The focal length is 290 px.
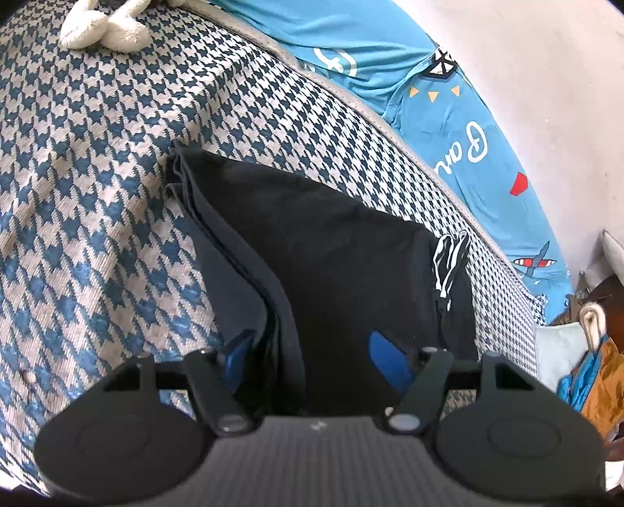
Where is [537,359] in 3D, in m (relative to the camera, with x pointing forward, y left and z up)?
(0.637, -0.639, -0.272)

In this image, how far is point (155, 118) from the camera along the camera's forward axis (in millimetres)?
185

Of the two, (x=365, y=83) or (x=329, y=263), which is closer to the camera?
(x=329, y=263)

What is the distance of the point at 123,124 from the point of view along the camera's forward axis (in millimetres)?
171

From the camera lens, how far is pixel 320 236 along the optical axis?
0.252m

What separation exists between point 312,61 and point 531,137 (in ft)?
1.440

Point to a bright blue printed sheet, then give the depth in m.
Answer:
[448, 116], 0.417 m

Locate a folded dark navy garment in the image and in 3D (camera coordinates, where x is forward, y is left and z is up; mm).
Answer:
(332, 254), at (255, -12, 11)

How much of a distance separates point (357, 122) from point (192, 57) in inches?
9.53

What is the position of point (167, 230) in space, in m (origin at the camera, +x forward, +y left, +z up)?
(0.174, 0.100, 0.024)

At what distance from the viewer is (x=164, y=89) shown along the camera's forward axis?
202 mm

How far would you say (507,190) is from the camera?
52.4 cm

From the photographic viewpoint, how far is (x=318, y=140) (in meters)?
0.308

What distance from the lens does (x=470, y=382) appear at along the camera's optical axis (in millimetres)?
80

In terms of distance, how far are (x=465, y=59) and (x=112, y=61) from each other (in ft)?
1.863

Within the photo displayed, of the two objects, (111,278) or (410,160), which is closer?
(111,278)

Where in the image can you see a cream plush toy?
[105,27]

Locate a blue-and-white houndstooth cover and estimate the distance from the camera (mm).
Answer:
(97,175), 148 mm

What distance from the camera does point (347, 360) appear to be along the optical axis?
0.226 m

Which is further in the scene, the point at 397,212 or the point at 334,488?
the point at 397,212

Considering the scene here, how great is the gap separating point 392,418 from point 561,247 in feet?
3.152
